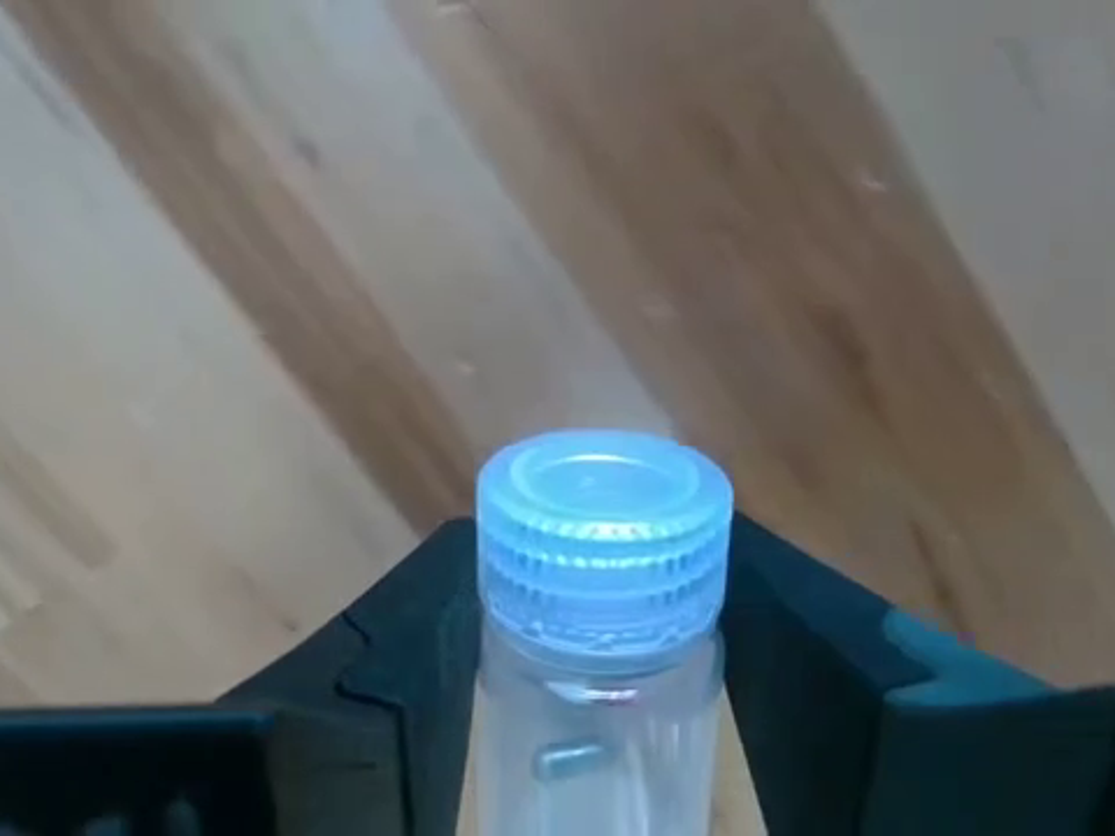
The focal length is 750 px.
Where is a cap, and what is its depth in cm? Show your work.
Position in the image: (602, 546)
Opposite edges: (479, 545), (728, 545)
Apparent size = 728 - 479 = 249 px
Real size ≈ 2.8 cm
Distance from the camera = focal length * real size / apparent size = 750 * 2.8 / 249 = 8.4 cm
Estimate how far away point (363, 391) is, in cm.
11.1
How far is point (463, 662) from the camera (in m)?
0.09
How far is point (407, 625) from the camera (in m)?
0.07
